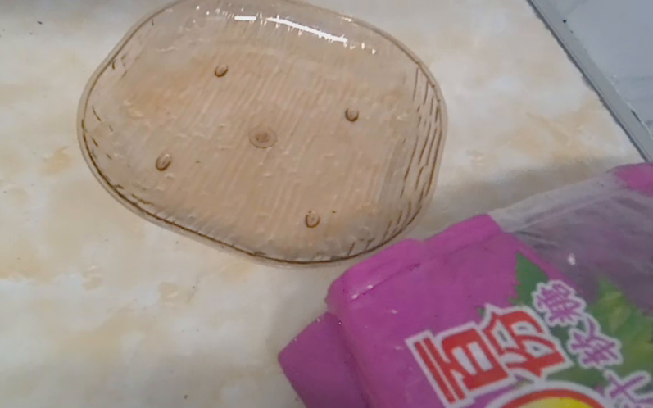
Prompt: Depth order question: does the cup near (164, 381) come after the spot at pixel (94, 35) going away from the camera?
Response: not in view

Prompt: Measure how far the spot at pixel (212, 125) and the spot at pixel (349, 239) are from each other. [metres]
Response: roughly 0.07 meters

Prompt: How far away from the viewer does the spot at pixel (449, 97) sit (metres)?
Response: roughly 0.27 meters

